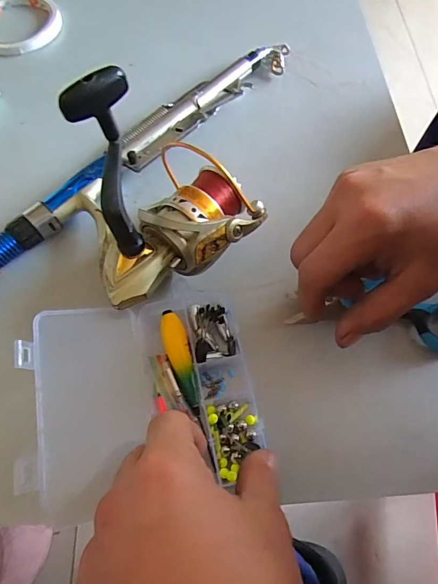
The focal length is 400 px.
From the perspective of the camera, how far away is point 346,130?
0.35 metres

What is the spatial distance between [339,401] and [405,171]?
154 mm

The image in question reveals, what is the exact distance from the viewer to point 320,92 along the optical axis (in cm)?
38.2

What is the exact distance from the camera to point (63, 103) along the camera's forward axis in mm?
217

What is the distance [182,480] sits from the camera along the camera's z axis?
14.9cm

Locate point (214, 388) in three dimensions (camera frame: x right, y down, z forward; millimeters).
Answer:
(-3, 66, 272)

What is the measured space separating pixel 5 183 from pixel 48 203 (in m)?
0.07

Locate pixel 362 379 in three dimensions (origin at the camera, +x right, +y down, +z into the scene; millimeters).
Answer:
(100, 61, 276)

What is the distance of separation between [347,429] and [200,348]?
0.11 metres

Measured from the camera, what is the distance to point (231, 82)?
0.37 meters

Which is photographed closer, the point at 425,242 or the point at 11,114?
the point at 425,242

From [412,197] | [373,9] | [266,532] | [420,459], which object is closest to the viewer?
[266,532]

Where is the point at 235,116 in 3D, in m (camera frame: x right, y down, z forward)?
(0.015, -0.156, 0.354)

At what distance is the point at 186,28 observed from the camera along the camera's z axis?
0.84m

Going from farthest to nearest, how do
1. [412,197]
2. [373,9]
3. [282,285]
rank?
[373,9]
[282,285]
[412,197]

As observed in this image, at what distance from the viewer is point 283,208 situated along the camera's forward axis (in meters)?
0.34

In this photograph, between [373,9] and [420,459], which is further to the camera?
[373,9]

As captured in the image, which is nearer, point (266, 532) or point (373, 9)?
point (266, 532)

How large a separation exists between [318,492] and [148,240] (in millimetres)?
197

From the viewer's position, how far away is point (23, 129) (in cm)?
36.6

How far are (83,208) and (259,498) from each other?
241 mm

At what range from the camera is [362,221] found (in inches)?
7.78

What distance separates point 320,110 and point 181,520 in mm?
356
